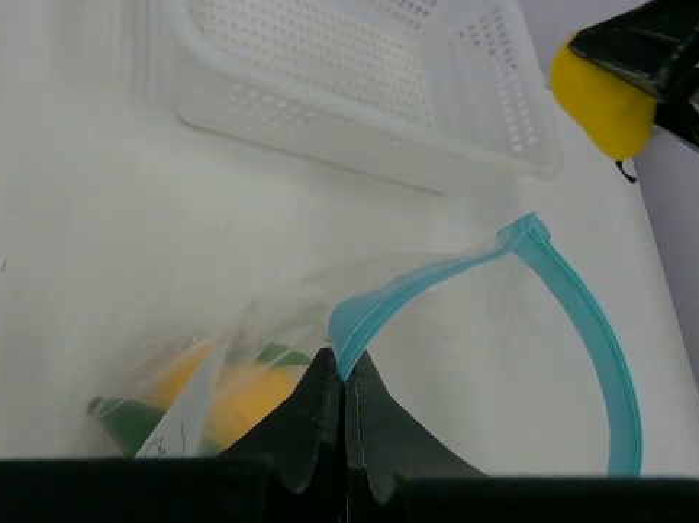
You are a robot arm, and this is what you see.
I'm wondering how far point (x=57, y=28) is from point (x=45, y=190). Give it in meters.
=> 0.127 metres.
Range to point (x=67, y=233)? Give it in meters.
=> 0.331 metres.
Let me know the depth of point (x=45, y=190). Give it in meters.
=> 0.335 metres.
